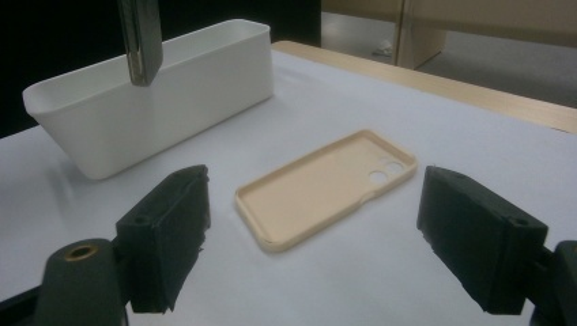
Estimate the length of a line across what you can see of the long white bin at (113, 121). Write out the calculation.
Physical size ≈ 25.7 cm
Edges: (52, 136), (271, 65)
Apparent size = √((271 - 52)² + (136 - 65)²) = 230 px
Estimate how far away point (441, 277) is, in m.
0.20
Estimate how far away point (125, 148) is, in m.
0.33
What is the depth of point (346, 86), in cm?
43.6
